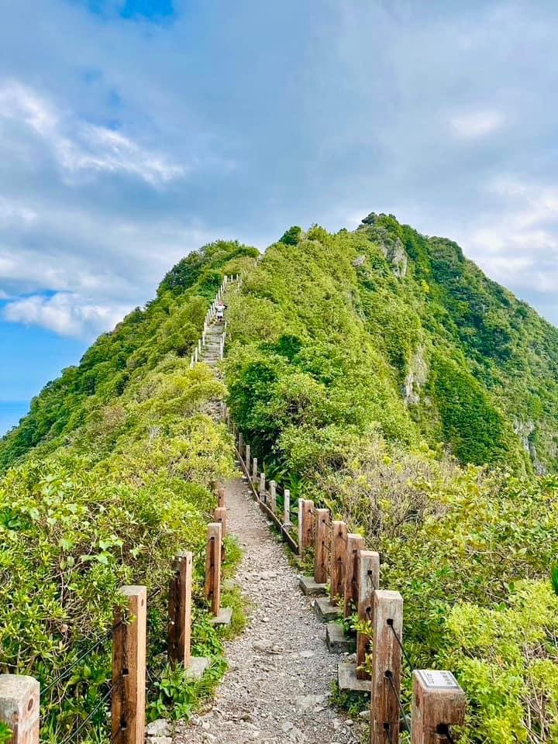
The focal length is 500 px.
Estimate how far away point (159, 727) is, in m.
3.975
